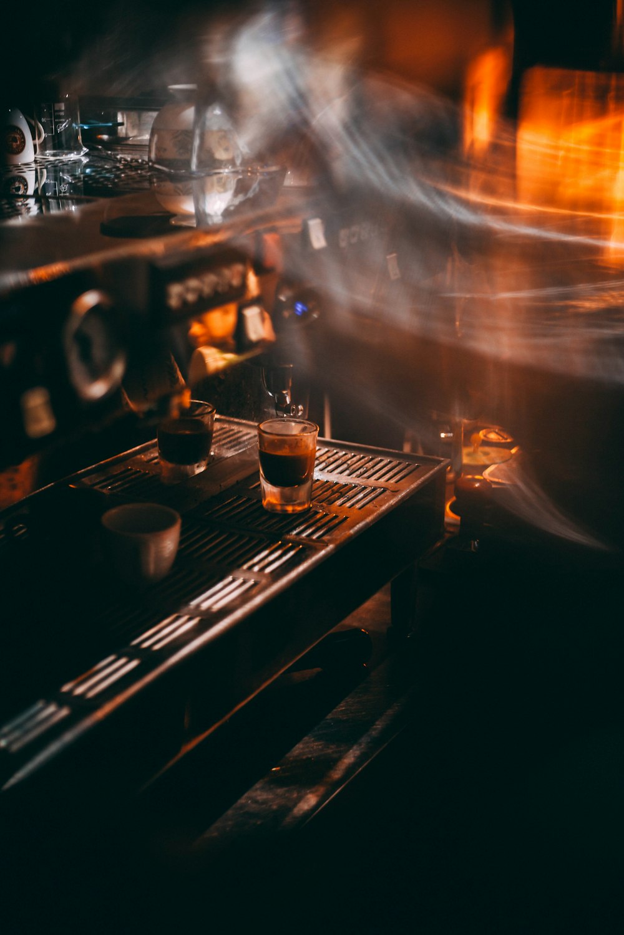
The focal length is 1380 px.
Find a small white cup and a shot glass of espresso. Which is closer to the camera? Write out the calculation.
Small white cup: pixel (141, 540), depth ≈ 89.0 cm
Shot glass of espresso: pixel (286, 464), depth ≈ 99.9 cm
Depths: 89.0 < 99.9
Closer to the camera: small white cup
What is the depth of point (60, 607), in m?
0.879
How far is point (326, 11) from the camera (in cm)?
109.4
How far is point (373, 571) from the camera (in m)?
1.030
